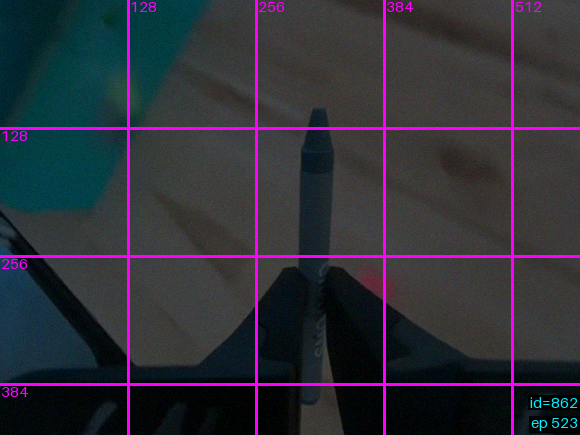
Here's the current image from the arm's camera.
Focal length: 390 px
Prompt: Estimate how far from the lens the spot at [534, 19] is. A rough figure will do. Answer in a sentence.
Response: The depth is 228 mm.

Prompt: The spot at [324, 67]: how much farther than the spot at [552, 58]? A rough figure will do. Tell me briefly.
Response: Around 56 mm, I think.

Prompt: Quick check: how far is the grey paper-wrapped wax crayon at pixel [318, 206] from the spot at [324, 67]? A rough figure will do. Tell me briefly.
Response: 211 mm

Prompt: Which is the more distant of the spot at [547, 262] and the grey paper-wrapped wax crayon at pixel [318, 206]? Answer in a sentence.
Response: The spot at [547, 262] is more distant.

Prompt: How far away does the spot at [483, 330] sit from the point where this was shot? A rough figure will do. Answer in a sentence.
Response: That's 215 mm.

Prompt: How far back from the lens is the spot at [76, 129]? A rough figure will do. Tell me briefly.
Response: Looks like 370 mm.

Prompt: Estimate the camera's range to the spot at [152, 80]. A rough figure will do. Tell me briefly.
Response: 333 mm, roughly.

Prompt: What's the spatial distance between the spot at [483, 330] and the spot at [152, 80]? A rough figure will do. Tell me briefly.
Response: ~310 mm

